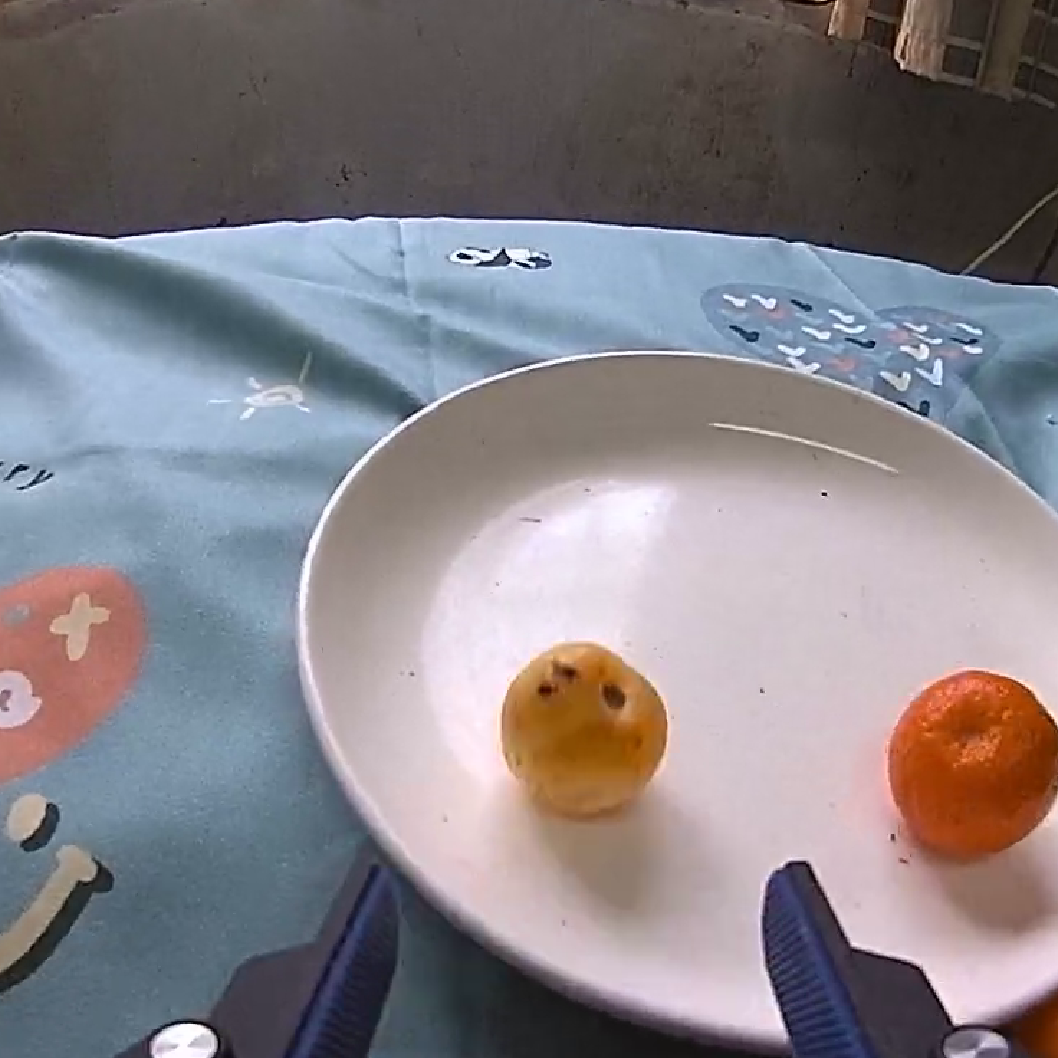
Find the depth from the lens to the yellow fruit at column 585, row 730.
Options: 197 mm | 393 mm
197 mm
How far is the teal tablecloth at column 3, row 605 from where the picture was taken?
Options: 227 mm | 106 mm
227 mm
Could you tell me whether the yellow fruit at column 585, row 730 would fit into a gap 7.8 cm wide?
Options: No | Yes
Yes
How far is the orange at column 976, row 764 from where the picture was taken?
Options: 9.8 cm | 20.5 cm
20.5 cm
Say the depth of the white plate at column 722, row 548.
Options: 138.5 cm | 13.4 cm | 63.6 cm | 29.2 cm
29.2 cm
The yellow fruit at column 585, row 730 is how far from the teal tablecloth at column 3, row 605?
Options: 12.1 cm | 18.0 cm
18.0 cm
